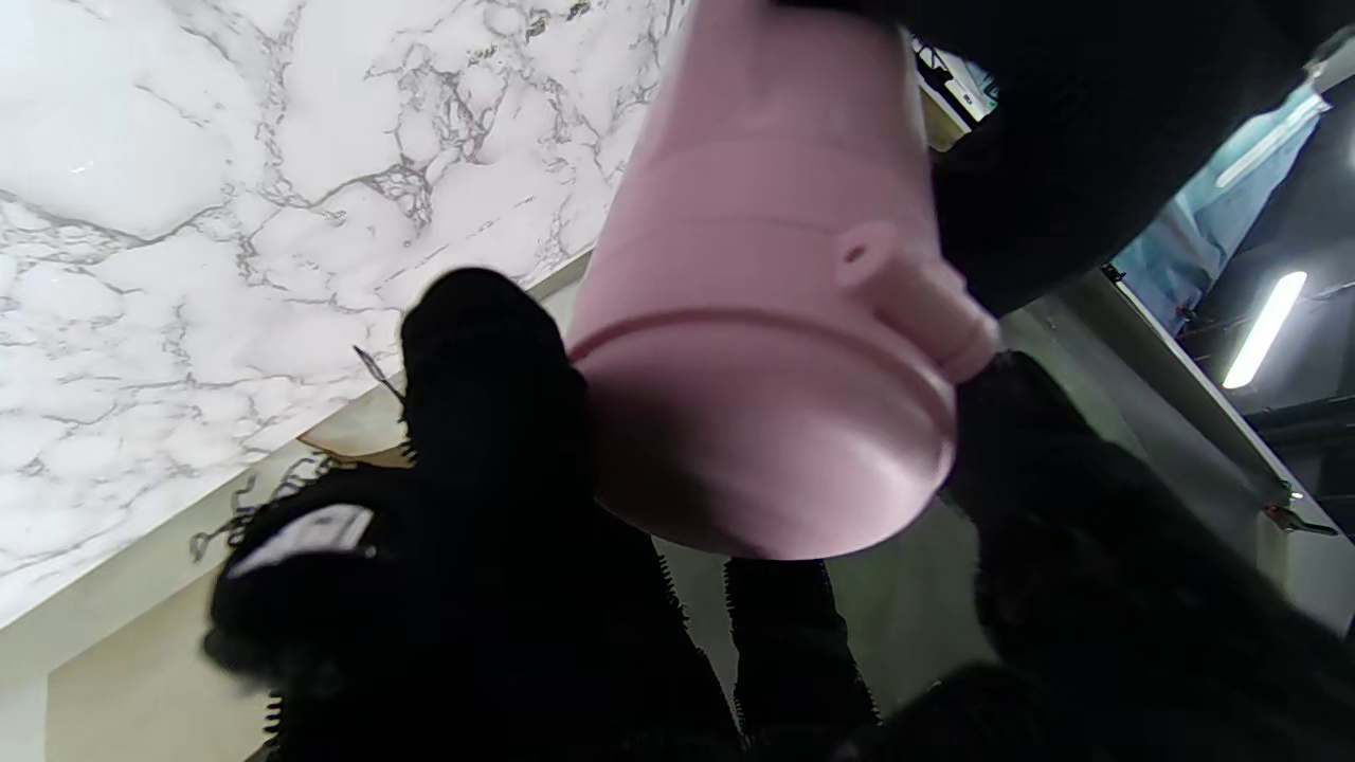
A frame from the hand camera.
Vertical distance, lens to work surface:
0.174 m
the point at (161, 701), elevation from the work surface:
0.080 m
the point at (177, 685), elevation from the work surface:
0.077 m
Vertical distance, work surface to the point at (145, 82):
0.000 m
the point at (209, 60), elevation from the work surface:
0.000 m
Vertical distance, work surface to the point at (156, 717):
0.087 m
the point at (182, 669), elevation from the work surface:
0.069 m
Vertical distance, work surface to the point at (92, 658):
0.021 m
